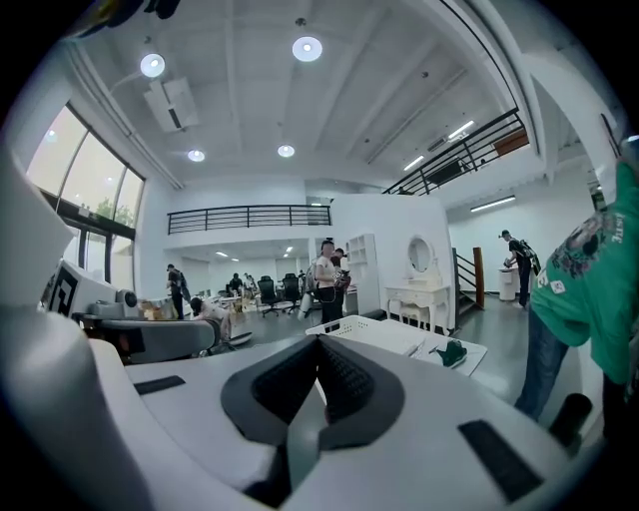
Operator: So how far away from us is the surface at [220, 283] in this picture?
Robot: 482.1 cm
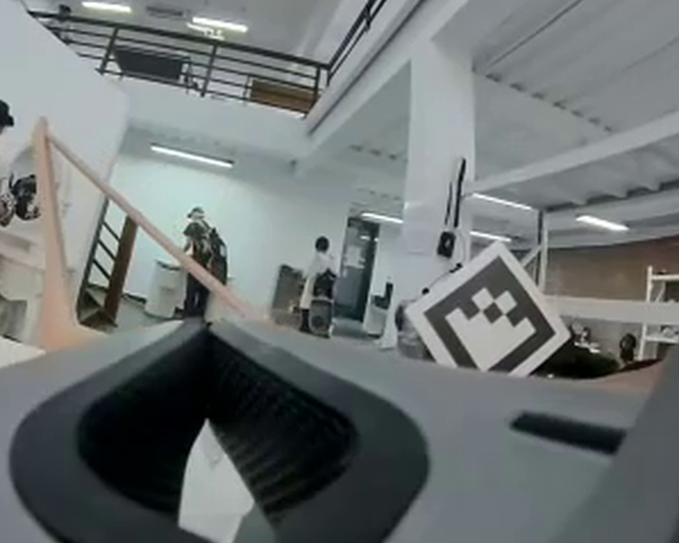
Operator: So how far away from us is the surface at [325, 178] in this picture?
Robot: 486.0 cm
